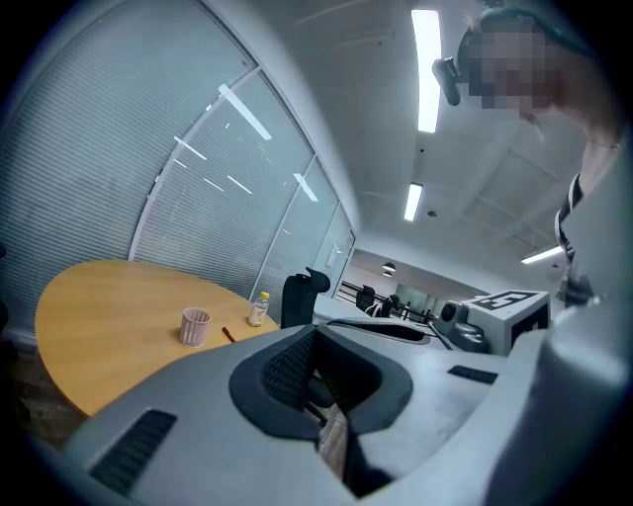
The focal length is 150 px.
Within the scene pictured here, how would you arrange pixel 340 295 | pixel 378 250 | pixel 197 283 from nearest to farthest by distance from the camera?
pixel 197 283 < pixel 378 250 < pixel 340 295

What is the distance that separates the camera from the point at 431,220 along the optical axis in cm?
339.1

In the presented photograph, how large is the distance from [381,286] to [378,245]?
6.572 feet

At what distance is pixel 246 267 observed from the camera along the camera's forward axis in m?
1.345

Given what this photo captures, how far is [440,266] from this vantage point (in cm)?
325.3

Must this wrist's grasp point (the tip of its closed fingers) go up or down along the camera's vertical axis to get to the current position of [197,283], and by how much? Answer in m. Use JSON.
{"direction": "down", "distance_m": 0.125}

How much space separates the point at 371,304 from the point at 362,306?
7.59 inches

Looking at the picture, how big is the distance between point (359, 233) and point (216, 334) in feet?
13.336

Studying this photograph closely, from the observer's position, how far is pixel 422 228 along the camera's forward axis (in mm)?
3539

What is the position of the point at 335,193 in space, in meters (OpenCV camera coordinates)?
(0.327, -0.986, 2.289)

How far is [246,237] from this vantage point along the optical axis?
4.097ft

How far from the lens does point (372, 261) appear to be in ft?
16.532

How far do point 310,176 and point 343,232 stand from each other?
1709 mm

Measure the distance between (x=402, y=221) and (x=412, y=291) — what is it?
294.1 centimetres

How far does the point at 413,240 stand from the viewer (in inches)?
141.57

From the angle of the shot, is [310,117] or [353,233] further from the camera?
[353,233]

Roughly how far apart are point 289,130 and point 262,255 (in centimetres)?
126.5

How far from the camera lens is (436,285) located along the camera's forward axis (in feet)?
14.537

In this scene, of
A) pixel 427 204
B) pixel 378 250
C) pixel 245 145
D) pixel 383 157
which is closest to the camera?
pixel 245 145

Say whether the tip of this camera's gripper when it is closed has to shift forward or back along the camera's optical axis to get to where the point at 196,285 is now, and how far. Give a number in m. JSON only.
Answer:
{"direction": "forward", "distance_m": 0.638}

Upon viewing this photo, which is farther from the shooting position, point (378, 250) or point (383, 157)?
point (378, 250)

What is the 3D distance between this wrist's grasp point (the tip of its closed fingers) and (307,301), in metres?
1.055

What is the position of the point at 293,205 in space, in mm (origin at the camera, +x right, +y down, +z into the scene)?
(-246, -550, 1605)

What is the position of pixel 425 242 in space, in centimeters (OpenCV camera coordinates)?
(296.3, -31.7, 348.3)

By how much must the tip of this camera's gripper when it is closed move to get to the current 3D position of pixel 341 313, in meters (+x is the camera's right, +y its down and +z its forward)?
(0.286, 0.611, 1.480)

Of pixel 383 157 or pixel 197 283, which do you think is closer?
pixel 197 283

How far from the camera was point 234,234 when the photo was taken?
1137mm
